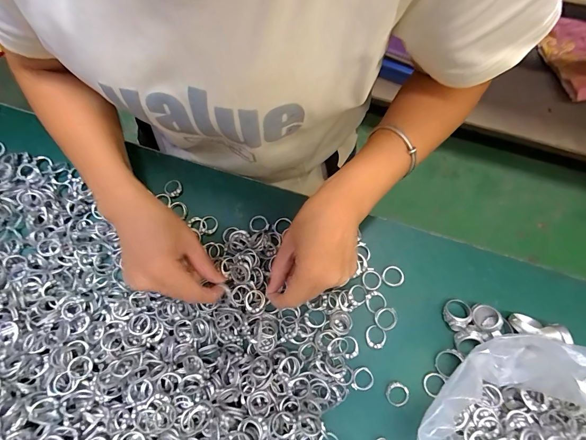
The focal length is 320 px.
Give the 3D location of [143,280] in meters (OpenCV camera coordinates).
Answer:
(-0.123, 0.050, 0.263)

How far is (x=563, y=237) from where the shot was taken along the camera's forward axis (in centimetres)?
102.5

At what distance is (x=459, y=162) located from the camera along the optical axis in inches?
43.63

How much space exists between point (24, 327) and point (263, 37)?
14.15 inches

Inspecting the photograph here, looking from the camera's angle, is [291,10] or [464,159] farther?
[464,159]

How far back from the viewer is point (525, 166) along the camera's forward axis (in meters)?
1.05

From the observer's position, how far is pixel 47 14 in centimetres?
21.3

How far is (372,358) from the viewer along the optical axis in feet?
1.04

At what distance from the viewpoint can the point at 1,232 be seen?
1.230 feet

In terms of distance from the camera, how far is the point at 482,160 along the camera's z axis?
1.09m

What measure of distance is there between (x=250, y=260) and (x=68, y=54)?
0.23 metres

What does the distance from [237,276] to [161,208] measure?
104 millimetres

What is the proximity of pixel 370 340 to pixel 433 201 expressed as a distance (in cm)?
93.1

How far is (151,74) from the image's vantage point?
227 millimetres

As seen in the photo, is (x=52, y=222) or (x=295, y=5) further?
(x=52, y=222)

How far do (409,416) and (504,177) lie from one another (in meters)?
1.04

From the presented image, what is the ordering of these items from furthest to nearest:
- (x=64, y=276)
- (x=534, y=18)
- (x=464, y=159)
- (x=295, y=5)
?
(x=464, y=159) → (x=64, y=276) → (x=534, y=18) → (x=295, y=5)

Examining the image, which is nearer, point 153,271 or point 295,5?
point 295,5

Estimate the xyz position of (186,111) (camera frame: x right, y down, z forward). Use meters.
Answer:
(-0.082, -0.083, 0.245)

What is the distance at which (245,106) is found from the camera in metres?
0.23

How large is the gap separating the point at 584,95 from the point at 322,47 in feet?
3.35

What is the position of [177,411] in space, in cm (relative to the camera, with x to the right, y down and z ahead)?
(-10.5, 17.5, 29.0)

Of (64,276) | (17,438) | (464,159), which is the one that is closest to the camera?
(17,438)
